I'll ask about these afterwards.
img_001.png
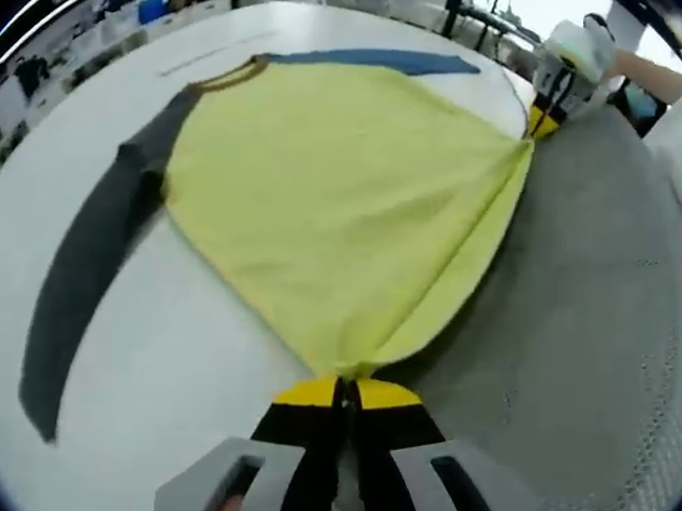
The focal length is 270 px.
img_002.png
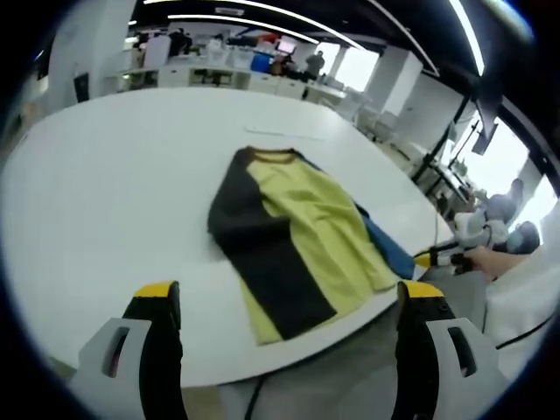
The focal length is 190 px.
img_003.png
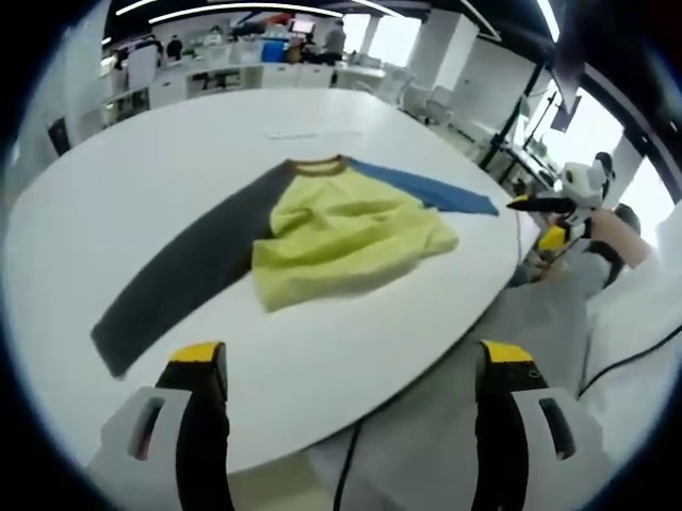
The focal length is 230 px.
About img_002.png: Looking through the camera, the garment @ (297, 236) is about 30.6 centimeters away.
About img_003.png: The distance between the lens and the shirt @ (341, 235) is 30.8 centimeters.
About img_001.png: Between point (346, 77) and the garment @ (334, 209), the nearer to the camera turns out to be the garment @ (334, 209).
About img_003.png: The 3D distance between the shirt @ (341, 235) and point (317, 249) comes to 4.1 centimeters.
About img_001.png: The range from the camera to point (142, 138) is 22.5 centimeters.
